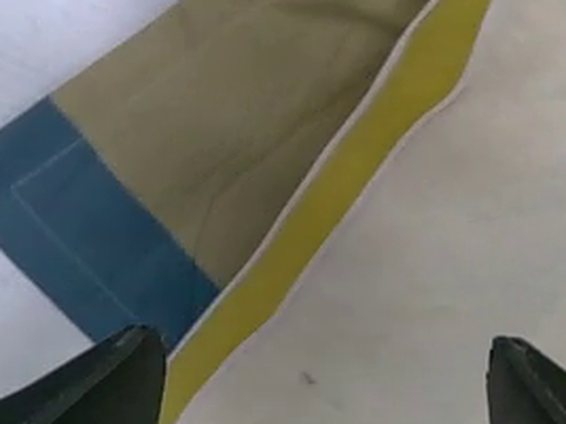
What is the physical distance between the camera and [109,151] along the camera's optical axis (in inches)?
13.11

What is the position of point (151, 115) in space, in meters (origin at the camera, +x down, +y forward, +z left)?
(-0.037, 0.330, 0.050)

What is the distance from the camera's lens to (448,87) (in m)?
0.320

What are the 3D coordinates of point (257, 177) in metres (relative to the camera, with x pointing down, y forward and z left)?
(-0.014, 0.341, 0.010)

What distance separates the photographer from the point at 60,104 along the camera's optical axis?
0.328 metres

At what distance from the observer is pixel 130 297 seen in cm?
34.9

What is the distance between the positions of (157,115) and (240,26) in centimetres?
4.7

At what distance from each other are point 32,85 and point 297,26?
0.104m

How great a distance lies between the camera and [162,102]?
0.328 meters

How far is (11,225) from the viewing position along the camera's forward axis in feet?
1.112

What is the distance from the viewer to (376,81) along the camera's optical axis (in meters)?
0.324

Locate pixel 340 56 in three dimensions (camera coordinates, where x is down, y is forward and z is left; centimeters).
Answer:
(-6.0, 32.6, -2.3)

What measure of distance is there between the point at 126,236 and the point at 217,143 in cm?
5.3

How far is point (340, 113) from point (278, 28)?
4.1 cm

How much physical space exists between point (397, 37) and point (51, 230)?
156 millimetres

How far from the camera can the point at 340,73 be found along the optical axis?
1.076 feet

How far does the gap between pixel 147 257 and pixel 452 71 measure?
0.143 metres

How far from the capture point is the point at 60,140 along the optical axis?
0.332 m
